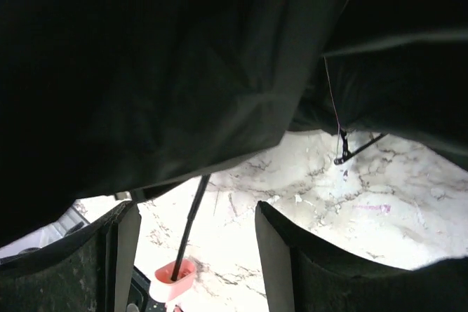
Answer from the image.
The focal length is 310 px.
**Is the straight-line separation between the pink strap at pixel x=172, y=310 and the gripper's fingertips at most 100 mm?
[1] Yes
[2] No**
2

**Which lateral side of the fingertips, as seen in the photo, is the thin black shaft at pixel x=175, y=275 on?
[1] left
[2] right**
1

